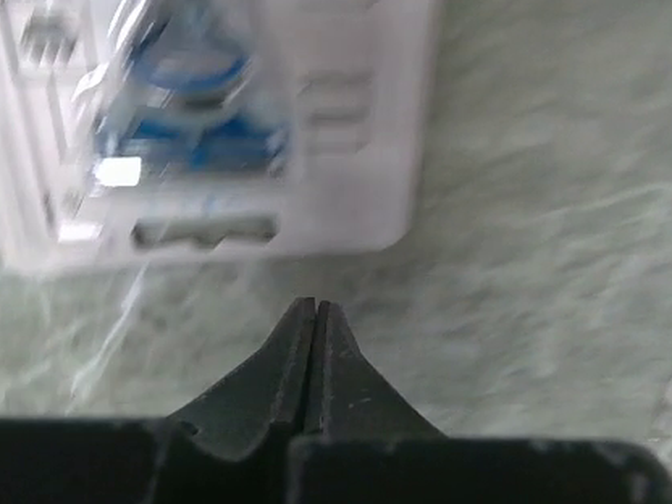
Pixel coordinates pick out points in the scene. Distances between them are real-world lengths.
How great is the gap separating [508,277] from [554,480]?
0.16m

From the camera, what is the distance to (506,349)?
0.662 feet

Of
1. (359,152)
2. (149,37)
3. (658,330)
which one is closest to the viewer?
(149,37)

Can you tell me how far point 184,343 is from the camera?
0.18 meters

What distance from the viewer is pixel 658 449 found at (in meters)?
0.23

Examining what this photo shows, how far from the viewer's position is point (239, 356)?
185 millimetres

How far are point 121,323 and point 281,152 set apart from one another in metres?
0.07

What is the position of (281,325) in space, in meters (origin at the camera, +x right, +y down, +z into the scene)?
(-0.010, 0.014, 0.124)

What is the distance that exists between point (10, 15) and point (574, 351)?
0.19 meters

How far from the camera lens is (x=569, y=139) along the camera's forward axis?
0.18 m

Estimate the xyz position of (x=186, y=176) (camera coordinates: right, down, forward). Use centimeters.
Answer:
(-3.8, -1.9, 16.1)

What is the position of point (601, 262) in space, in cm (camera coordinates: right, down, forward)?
(8.3, 0.3, 19.5)

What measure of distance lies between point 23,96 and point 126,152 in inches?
1.02

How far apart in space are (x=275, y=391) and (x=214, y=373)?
0.10 m

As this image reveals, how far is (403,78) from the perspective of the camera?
16.1 cm

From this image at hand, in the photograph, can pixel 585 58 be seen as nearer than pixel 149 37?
No

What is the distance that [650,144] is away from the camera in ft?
0.59

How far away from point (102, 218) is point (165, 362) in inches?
1.81

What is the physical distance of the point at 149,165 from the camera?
0.16 metres

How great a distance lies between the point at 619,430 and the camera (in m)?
0.23

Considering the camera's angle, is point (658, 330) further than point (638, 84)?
Yes

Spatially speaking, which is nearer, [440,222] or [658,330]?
[440,222]

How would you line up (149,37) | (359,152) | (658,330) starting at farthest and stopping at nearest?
(658,330)
(359,152)
(149,37)
